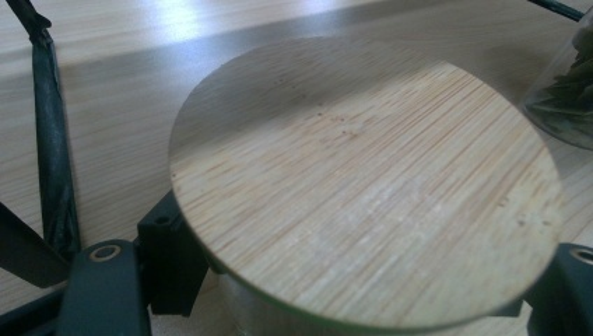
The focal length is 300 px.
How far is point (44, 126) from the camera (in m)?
0.161
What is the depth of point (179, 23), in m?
0.249
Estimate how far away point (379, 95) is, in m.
0.056
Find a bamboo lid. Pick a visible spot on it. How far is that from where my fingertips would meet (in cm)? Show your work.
Where the fingertips would meet: pixel (322, 188), depth ≈ 11.4 cm
Bamboo lid: pixel (364, 182), depth ≈ 4.4 cm
Forward = object depth - fingertip depth = 4.4 - 11.4 = -7.0 cm
Right of the fingertips ≈ 0.0 cm
Down from the fingertips ≈ -0.5 cm
Distance = sqrt(forward^2 + right^2 + down^2) = sqrt((-7.0)^2 + 0.0^2 + (-0.5)^2) = 7.0 cm
